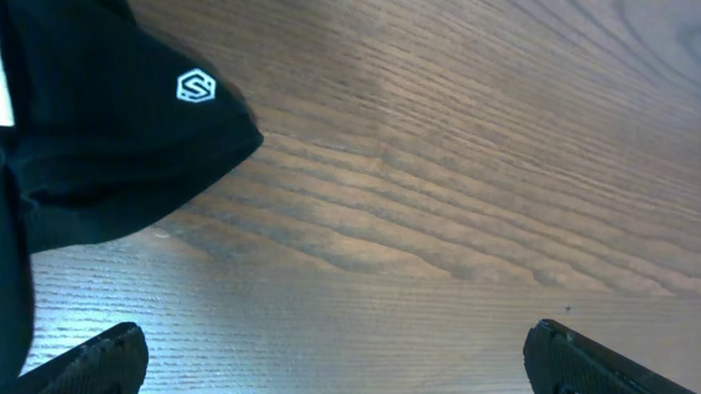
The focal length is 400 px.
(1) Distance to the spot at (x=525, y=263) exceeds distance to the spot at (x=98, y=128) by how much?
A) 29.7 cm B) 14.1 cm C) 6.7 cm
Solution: B
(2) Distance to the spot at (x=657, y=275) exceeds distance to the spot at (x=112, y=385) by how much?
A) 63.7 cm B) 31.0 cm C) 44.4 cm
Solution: B
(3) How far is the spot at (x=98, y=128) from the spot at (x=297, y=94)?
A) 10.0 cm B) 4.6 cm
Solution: A
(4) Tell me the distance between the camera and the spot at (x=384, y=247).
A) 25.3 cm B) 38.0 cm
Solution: A
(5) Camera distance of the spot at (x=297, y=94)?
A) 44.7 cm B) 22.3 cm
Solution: B
